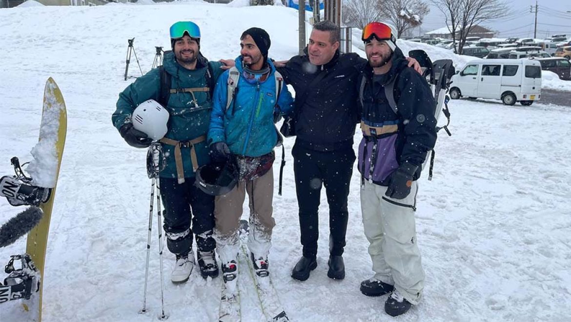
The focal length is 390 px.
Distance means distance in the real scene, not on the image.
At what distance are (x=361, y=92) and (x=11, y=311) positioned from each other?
3.06 meters

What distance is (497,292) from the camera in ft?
10.8

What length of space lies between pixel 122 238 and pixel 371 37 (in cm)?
315

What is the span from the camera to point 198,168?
10.0ft

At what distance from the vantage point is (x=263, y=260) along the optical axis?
341cm

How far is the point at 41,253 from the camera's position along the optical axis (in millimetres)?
2650

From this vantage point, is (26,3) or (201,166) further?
(26,3)

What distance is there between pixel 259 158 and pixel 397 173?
1091 mm

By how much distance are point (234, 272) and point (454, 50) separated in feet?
125

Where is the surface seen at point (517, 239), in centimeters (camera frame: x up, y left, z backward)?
(-85, -248, -422)

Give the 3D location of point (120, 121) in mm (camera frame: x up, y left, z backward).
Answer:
(288, 1211, -2885)

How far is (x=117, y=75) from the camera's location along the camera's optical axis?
15047 millimetres

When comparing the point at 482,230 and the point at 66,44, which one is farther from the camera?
the point at 66,44

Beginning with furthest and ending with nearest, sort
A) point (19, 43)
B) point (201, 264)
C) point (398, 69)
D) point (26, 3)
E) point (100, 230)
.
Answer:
point (26, 3) → point (19, 43) → point (100, 230) → point (201, 264) → point (398, 69)

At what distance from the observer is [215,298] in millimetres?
3191

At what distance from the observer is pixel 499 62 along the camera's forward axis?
51.2 feet

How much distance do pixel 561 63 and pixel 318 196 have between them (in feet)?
90.5

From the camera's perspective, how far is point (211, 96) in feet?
10.4

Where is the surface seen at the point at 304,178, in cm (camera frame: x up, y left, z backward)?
(-15, -16, -335)

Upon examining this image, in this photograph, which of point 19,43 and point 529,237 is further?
point 19,43

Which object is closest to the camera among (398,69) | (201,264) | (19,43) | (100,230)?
(398,69)

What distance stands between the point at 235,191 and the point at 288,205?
1.99 meters

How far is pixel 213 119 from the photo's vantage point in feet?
10.0
